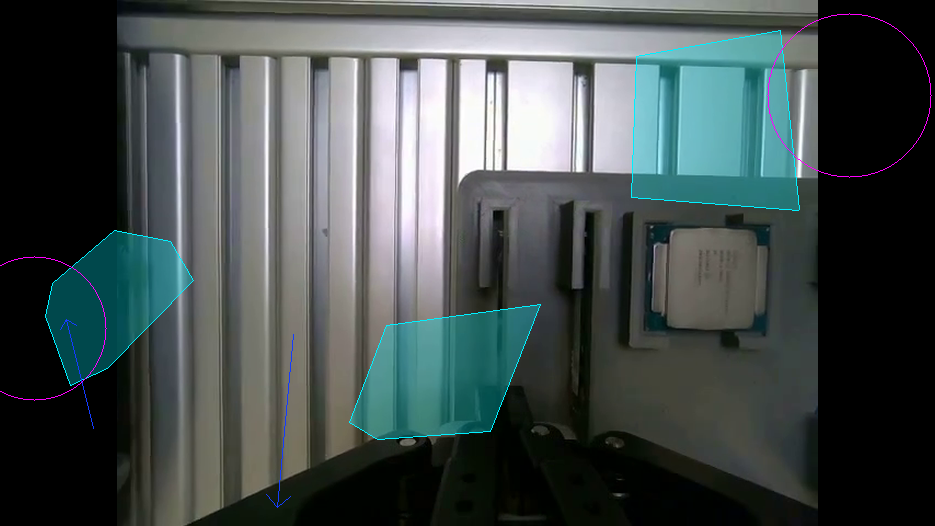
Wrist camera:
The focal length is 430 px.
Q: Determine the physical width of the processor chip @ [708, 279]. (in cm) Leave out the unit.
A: 5.0
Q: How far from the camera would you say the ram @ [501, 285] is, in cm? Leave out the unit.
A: 18.4
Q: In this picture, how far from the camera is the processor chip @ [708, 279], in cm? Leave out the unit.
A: 17.8
